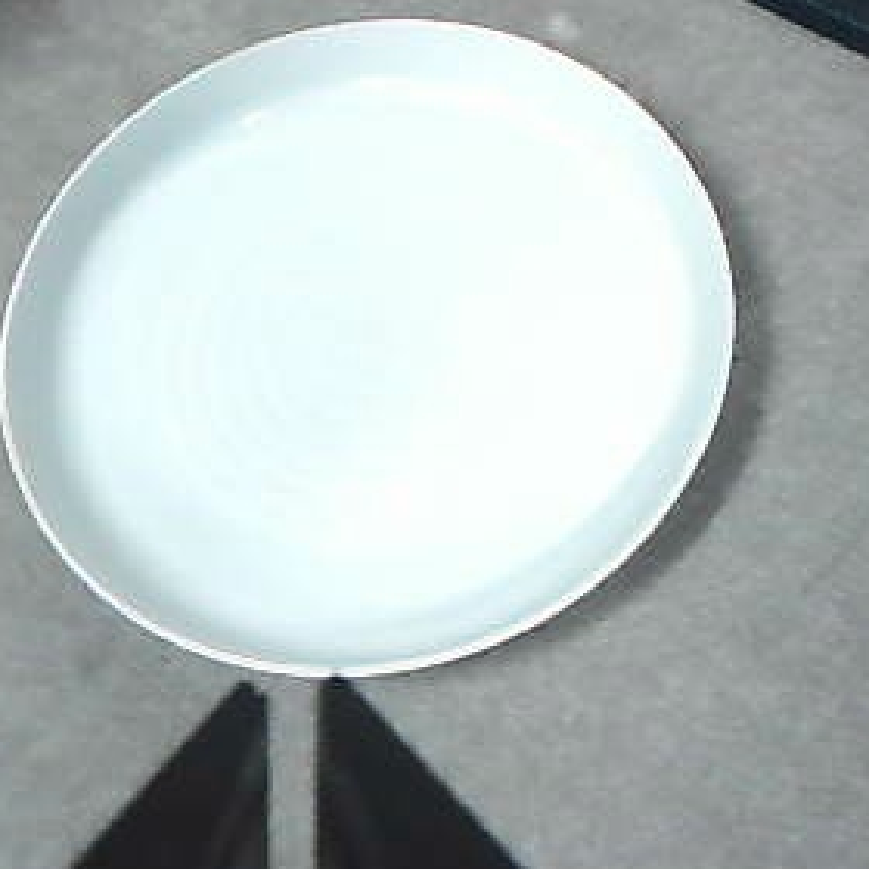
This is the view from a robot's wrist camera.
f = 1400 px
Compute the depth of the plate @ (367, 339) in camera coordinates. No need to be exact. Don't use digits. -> thirty-seven centimetres
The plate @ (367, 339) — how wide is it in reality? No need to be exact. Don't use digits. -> nineteen centimetres
